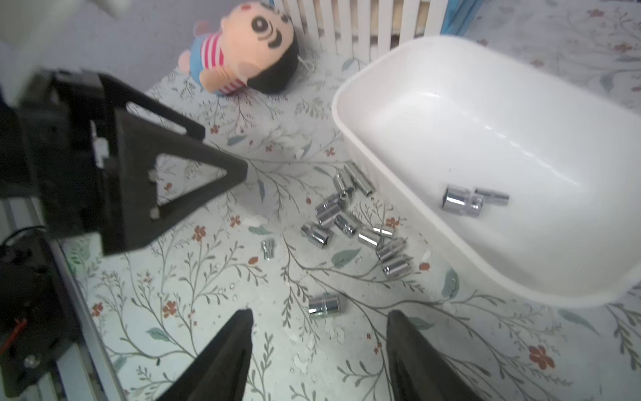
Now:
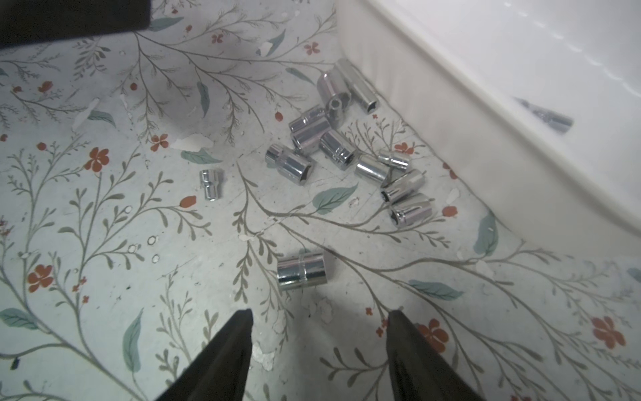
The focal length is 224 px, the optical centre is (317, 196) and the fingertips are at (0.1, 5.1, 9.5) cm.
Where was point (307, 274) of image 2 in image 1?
[327, 309]
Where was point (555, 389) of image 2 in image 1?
[499, 397]
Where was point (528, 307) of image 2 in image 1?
[481, 337]
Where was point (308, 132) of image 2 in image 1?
[326, 214]
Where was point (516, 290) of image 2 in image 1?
[472, 324]
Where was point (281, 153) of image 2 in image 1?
[310, 228]
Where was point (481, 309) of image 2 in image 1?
[446, 337]
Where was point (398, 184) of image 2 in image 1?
[386, 248]
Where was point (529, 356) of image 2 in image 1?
[481, 372]
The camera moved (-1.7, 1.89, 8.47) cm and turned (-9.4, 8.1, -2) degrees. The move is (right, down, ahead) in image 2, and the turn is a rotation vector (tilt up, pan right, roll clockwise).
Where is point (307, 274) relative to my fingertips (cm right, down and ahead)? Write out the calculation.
In image 1: (327, 309)
Lens distortion: small
Corrected for the turn = (327, 309) rotated by (9.4, -8.1, 2) degrees = (292, 266)
Disparity in x = 292 - 307 = -15 px
Pixels from centre = 292 - 317 = -25 px
Depth = (focal length * move right - pixels from centre * move ahead) / disparity = (224 * (-1.7) - (-25) * 8.47) / (-15) = (-380.8 - (-211.75)) / (-15) = -169.05 / (-15) = 11.3 cm
Right of the camera: about -0.5 cm
Down from the camera: about 3.7 cm
Offset = (right, down, depth) - fingertips = (-0.5, 3.7, 11.3) - (0.1, 5.1, 9.5) = (-0.6, -1.4, 1.8) cm
If I closed now, would that point be between the fingertips? no
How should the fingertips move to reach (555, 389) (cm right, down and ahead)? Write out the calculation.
In image 1: (499, 397)
Lens distortion: small
Corrected for the turn = (499, 397) rotated by (9.4, -8.1, 2) degrees = (430, 330)
Disparity in x = 430 - 555 = -125 px
Pixels from centre = 430 - 317 = 113 px
Depth = (focal length * move right - pixels from centre * move ahead) / disparity = (224 * (-1.7) - 113 * 8.47) / (-125) = (-380.8 - 957.11) / (-125) = -1337.91 / (-125) = 10.7 cm
Right of the camera: about 11.4 cm
Down from the camera: about 8.6 cm
Offset = (right, down, depth) - fingertips = (11.4, 8.6, 10.7) - (0.1, 5.1, 9.5) = (11.3, 3.5, 1.2) cm
If I closed now, would that point be between the fingertips? no
